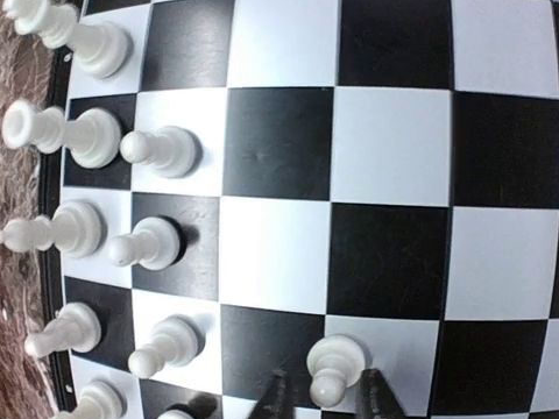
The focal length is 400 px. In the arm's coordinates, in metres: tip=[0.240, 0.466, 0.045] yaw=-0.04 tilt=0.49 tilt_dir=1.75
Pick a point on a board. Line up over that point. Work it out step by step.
Board: at (394, 149)
Going straight down, the gripper lands at: (325, 387)
Gap right in the picture ≈ 0.018 m
Gap up in the picture ≈ 0.062 m
Picture right, in the arm's axes = (cos(yaw), sin(yaw)) = (cos(-0.04), sin(-0.04)) = (0.999, -0.040)
Picture up, in the arm's axes = (-sin(yaw), cos(yaw)) = (0.040, 0.999)
Move = gap right · picture right + gap up · picture up = 0.018 · (0.999, -0.040) + 0.062 · (0.040, 0.999) = (0.020, 0.061) m
Target = tip + move = (0.240, 0.466) + (0.020, 0.061) = (0.260, 0.527) m
Distance to move = √(0.020² + 0.061²) = 0.064 m
Lined up before moving (within 0.02 m)? 0.064 ≥ 0.02, so no
